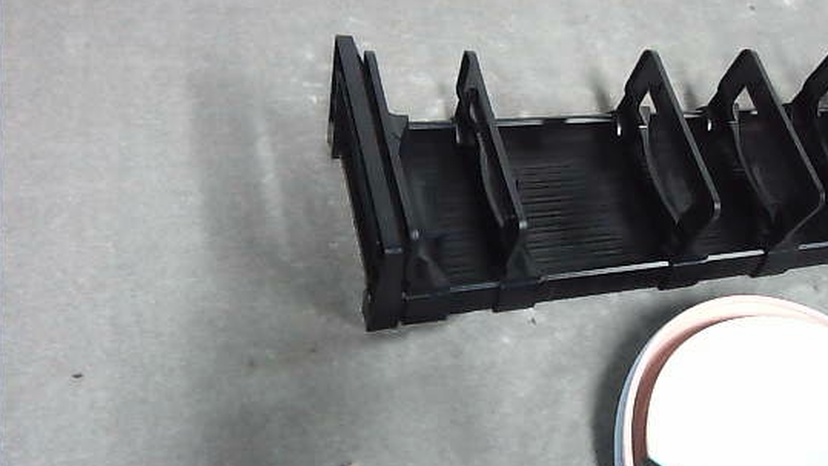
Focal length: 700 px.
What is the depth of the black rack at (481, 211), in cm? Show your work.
Actual size ≈ 13.1 cm
Edges: (654, 53), (654, 286)
Size in pixels = 286 - 53 = 233 px
Distance = focal length × actual size / size in pixels = 700 × 13.1 / 233 = 39.4 cm
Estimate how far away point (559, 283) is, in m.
0.38
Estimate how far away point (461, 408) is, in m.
0.35
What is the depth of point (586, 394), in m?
0.37
